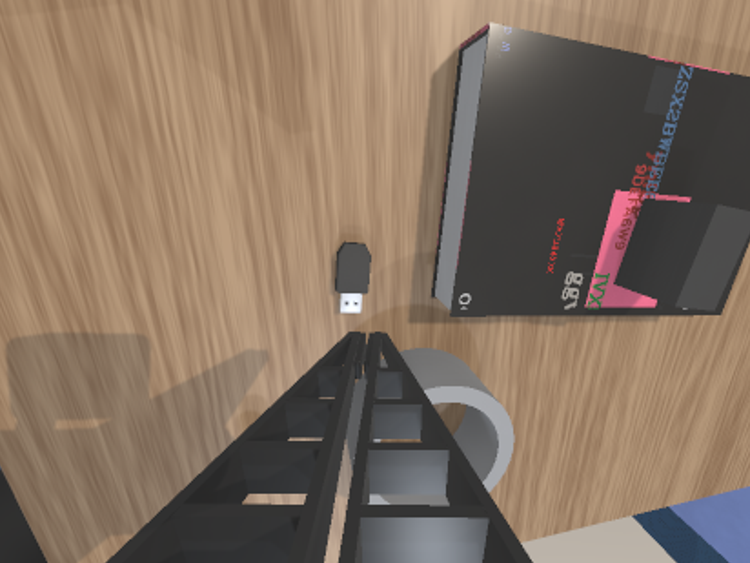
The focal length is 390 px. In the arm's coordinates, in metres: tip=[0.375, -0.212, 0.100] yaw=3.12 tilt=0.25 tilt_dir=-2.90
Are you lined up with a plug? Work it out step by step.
Plug: at (352, 276)
Where the gripper would land: (339, 270)
Error right in the image: about 0.006 m
Error up in the image: about -0.003 m
Image right, in the arm's axes = (cos(yaw), sin(yaw)) = (cos(3.12), sin(3.12)) = (-1.000, 0.022)
Image up, in the arm's axes = (-sin(yaw), cos(yaw)) = (-0.022, -1.000)
Move = error right * image right + error up * image up = 0.006 * (-1.000, 0.022) + (-0.003) * (-0.022, -1.000) = (-0.006, 0.003) m
Goal = tip + move = (0.375, -0.212) + (-0.006, 0.003) = (0.369, -0.209) m
Length of the move = sqrt((-0.006)^2 + 0.003^2) = 0.007 m
Lined up (within 0.02 m)? 0.007 < 0.02, so yes
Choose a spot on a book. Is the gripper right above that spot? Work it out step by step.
Book: at (588, 168)
Where the gripper would land: (339, 270)
Error right in the image: about 0.124 m
Error up in the image: about 0.053 m
Image right, in the arm's axes = (cos(yaw), sin(yaw)) = (cos(3.12), sin(3.12)) = (-1.000, 0.022)
Image up, in the arm's axes = (-sin(yaw), cos(yaw)) = (-0.022, -1.000)
Move = error right * image right + error up * image up = 0.124 * (-1.000, 0.022) + 0.053 * (-0.022, -1.000) = (-0.125, -0.050) m
Goal = tip + move = (0.375, -0.212) + (-0.125, -0.050) = (0.250, -0.262) m
Length of the move = sqrt((-0.125)^2 + (-0.050)^2) = 0.135 m
Lined up (within 0.02 m)? 0.135 >= 0.02, so no
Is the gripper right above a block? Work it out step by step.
Block: at (683, 252)
Where the gripper would land: (339, 270)
Error right in the image: about 0.158 m
Error up in the image: about 0.016 m
Image right, in the arm's axes = (cos(yaw), sin(yaw)) = (cos(3.12), sin(3.12)) = (-1.000, 0.022)
Image up, in the arm's axes = (-sin(yaw), cos(yaw)) = (-0.022, -1.000)
Move = error right * image right + error up * image up = 0.158 * (-1.000, 0.022) + 0.016 * (-0.022, -1.000) = (-0.158, -0.013) m
Goal = tip + move = (0.375, -0.212) + (-0.158, -0.013) = (0.217, -0.225) m
Length of the move = sqrt((-0.158)^2 + (-0.013)^2) = 0.159 m
Lined up (within 0.02 m)? 0.159 >= 0.02, so no
